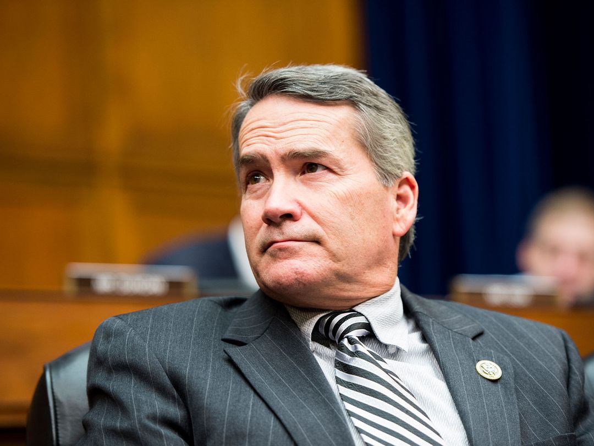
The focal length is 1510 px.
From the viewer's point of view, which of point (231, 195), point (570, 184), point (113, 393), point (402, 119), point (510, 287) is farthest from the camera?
point (570, 184)

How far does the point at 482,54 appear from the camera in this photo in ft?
35.0

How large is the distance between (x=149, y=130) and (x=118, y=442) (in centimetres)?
634

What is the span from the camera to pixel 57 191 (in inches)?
331

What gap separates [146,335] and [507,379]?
79cm

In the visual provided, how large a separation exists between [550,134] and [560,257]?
3566 millimetres

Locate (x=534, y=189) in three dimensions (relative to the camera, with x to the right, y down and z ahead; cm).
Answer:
(169, -24, 1075)

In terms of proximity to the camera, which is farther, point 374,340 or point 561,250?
point 561,250

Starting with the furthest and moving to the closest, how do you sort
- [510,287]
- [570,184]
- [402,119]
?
[570,184] → [510,287] → [402,119]

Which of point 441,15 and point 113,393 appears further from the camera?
point 441,15

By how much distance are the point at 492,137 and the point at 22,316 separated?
6.74 metres

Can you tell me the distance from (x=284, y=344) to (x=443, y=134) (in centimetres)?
727

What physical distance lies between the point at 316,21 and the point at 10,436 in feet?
20.2

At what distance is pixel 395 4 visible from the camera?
10068mm

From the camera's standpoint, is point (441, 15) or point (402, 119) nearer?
point (402, 119)

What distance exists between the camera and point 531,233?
27.7ft

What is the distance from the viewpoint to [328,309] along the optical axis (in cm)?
336

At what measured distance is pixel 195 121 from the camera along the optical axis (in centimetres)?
922

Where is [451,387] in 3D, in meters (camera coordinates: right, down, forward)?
(0.32, 0.34, 3.14)

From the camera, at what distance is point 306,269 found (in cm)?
313

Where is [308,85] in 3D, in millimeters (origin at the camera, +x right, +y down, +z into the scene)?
(26, -312, 3426)

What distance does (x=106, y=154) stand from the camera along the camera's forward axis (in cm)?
866

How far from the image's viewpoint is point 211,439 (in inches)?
109
